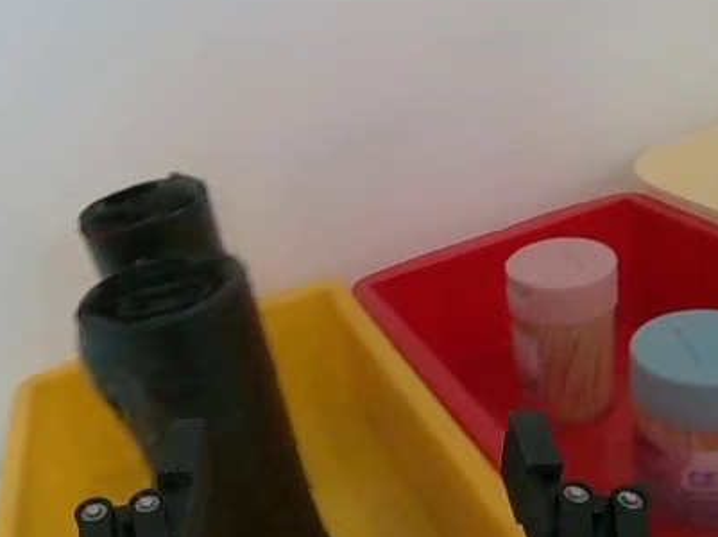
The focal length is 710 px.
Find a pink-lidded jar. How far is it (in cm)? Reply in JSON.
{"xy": [561, 278], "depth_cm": 31.7}
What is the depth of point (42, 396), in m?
0.37
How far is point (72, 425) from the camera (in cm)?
37.8
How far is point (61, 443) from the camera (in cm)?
37.2
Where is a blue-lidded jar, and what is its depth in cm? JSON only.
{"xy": [704, 364], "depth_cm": 23.5}
